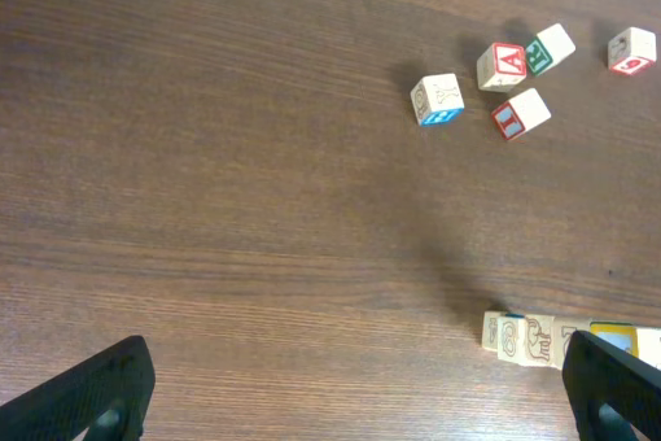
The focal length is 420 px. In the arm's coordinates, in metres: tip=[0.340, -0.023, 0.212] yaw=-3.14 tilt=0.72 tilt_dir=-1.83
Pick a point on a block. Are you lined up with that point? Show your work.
Block: at (436, 92)
Where the gripper would land if lowered straight down: (290, 323)
Gap right in the image ≈ 0.105 m
Gap up in the image ≈ 0.181 m
Image right, in the arm's axes = (cos(yaw), sin(yaw)) = (cos(-3.14), sin(-3.14)) = (-1.000, -0.002)
Image up, in the arm's axes = (-sin(yaw), cos(yaw)) = (0.002, -1.000)
Move = gap right × image right + gap up × image up = 0.105 × (-1.000, -0.002) + 0.181 × (0.002, -1.000) = (-0.105, -0.181) m
Target = tip + move = (0.340, -0.023) + (-0.105, -0.181) = (0.235, -0.204) m
Distance to move = √((-0.105)² + (-0.181)²) = 0.209 m
Lined up (within 0.02 m)? 0.209 ≥ 0.02, so no
